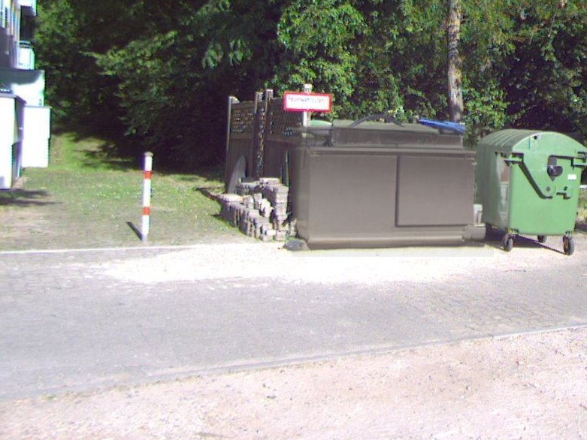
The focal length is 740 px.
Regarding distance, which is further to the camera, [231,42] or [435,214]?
[231,42]

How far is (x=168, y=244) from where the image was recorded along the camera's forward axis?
26.9ft

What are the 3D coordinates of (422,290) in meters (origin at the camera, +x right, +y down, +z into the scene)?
(1.15, 0.60, 6.55)

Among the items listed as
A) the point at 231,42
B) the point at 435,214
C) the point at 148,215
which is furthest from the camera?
the point at 231,42

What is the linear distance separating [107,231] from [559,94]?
15.1m

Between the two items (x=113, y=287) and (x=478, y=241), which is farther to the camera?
(x=478, y=241)

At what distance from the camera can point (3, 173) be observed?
51.7ft

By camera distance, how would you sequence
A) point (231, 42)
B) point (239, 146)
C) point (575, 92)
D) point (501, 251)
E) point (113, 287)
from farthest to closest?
1. point (575, 92)
2. point (231, 42)
3. point (239, 146)
4. point (501, 251)
5. point (113, 287)

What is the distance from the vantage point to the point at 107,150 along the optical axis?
1062 inches

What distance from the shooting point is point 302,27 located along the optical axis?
12456 millimetres

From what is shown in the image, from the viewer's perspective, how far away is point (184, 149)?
76.8 ft

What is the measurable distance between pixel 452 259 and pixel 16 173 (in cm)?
1319

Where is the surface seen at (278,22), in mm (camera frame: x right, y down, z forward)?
(-255, -3420, 13340)

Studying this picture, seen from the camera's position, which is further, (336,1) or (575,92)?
(575,92)

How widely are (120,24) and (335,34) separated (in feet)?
42.3

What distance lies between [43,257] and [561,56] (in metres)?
19.4

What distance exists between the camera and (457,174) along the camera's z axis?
32.3 ft

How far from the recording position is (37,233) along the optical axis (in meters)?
8.73

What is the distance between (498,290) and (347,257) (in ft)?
5.87

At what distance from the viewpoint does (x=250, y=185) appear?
10122 mm

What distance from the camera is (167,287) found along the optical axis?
255 inches

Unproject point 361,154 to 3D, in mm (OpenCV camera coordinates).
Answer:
(816, -751, 8770)

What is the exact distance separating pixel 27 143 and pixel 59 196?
40.2 ft
